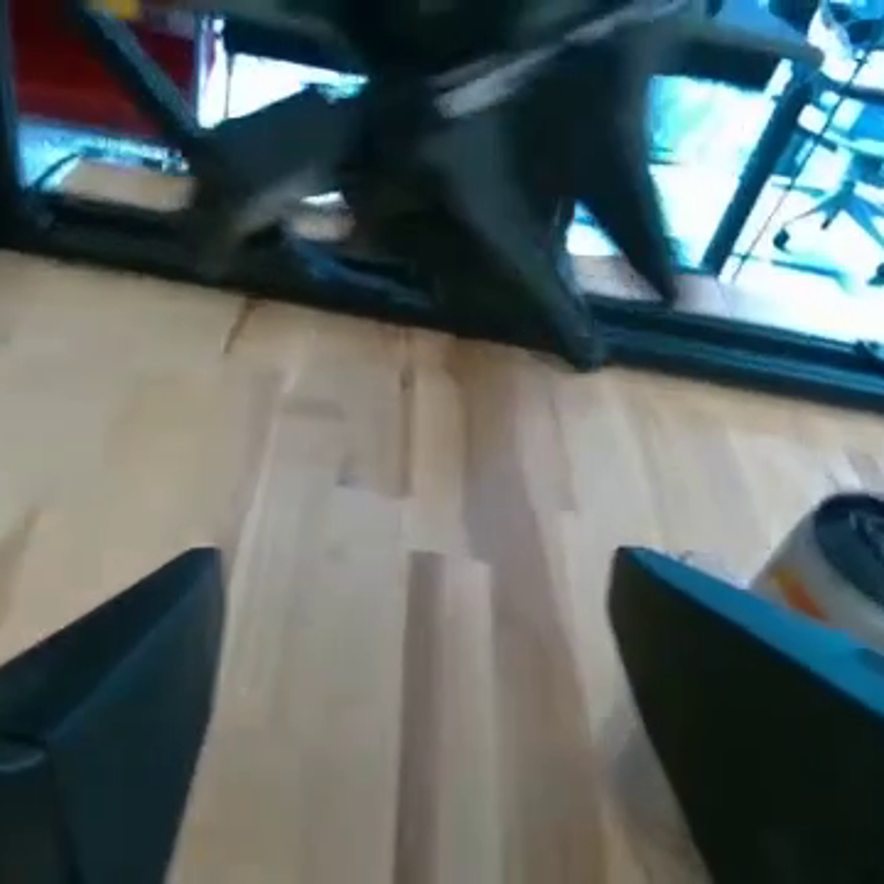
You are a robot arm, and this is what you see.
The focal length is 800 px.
How far would the fingers have to move in a straight line to touch the can located at column 870, row 568? Reply in plain English.
Answer: Measured from the fingertips, the can located at column 870, row 568 is 7.6 inches away.
